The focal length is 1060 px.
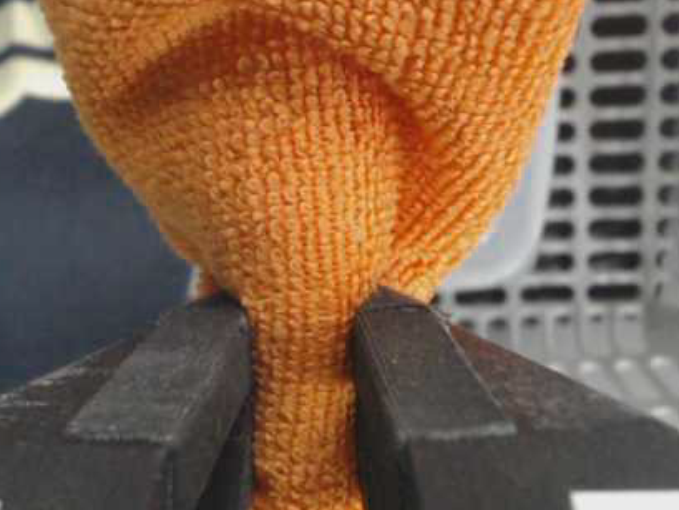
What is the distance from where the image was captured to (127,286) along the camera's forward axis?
13.85 inches

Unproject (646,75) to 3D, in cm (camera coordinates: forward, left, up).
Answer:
(43.1, -12.5, 7.3)

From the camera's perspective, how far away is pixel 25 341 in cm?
35.6

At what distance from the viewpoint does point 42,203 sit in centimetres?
34.9

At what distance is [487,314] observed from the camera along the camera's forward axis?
0.463m

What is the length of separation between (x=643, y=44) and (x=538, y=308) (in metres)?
0.121

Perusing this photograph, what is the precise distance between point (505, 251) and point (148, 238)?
0.131m

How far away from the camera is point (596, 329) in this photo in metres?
0.464

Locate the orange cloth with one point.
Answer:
[311,78]

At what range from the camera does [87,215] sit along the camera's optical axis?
1.147ft

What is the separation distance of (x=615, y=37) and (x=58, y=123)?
237mm

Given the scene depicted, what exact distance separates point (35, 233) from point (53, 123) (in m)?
0.046

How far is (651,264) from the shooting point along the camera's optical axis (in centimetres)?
45.0

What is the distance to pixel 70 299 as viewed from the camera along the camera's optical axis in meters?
0.352

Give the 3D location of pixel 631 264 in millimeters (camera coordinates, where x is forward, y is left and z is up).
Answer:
(463, -128, -4)
